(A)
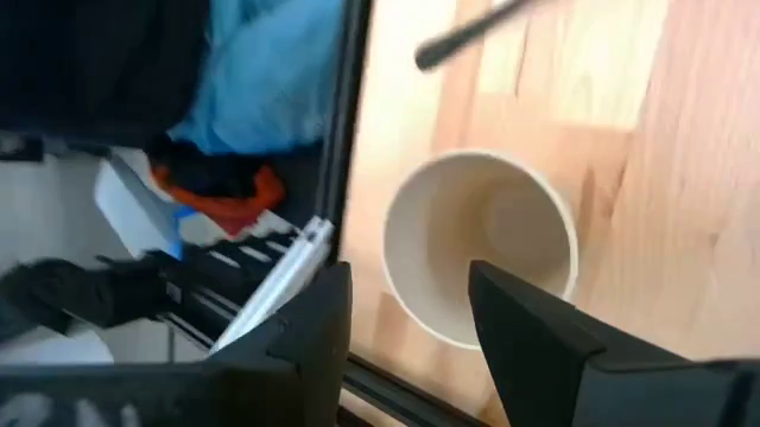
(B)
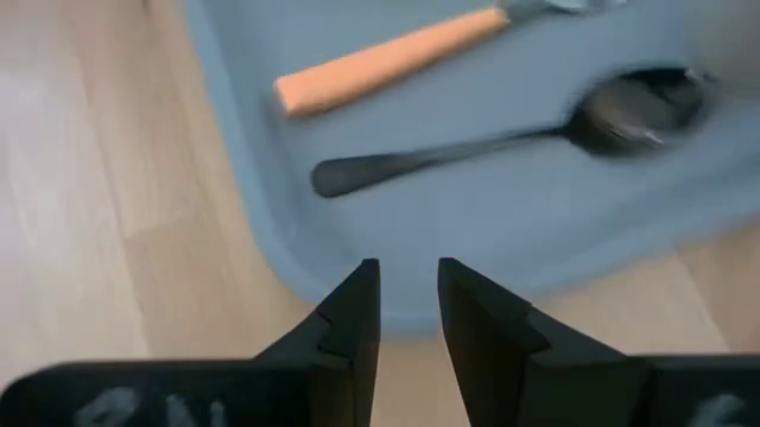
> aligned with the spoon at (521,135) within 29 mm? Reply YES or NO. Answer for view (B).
NO
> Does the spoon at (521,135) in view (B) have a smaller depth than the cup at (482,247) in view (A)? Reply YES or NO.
YES
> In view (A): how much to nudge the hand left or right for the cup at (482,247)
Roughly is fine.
right by 49 mm
